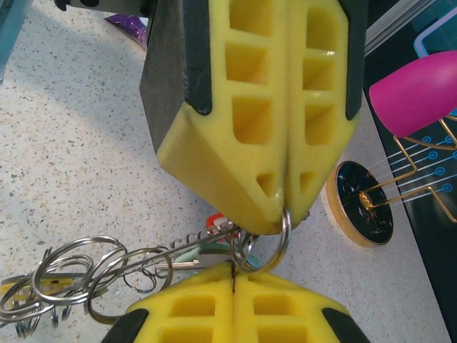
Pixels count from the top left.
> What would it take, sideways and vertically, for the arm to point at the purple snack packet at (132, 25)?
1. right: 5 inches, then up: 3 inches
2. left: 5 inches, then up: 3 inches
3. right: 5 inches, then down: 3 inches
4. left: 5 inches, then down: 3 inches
2. left: 5 inches, then up: 3 inches
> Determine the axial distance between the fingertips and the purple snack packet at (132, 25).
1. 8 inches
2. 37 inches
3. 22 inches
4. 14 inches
4. 14 inches
